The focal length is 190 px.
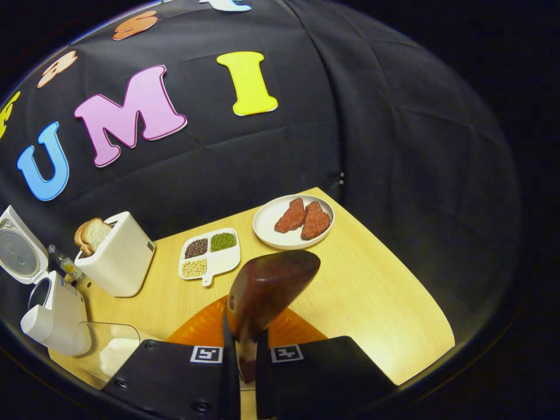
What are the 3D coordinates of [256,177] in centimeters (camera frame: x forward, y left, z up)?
(65.7, 8.2, 13.2)

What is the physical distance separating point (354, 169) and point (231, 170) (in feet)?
1.741

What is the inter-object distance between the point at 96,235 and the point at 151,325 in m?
0.261

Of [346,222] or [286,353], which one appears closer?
[286,353]

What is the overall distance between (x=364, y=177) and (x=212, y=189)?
2.045ft

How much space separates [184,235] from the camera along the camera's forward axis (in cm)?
49.7

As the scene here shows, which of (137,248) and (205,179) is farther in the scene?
(205,179)

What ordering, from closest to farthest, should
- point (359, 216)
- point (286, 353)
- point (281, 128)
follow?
point (286, 353) → point (281, 128) → point (359, 216)

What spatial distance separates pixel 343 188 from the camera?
86.7 centimetres

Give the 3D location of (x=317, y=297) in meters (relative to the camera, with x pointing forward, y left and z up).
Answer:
(0.274, -0.069, -0.162)

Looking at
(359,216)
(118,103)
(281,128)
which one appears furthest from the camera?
(359,216)

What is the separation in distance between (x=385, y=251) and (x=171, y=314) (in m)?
0.447

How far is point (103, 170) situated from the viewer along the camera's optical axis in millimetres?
385

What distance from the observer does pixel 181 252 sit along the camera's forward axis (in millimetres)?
412

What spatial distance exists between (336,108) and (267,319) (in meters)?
0.853

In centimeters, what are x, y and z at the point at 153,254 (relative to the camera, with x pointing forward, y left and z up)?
(43.1, 35.7, -14.5)

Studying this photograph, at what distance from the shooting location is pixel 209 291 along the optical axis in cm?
32.0

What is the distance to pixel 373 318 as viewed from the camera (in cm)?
21.5

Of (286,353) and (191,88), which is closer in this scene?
(286,353)

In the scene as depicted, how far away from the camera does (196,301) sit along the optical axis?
0.978 ft

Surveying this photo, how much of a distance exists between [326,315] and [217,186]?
54.0cm

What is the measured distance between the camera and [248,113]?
1.766 ft

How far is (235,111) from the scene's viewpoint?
51.7 centimetres
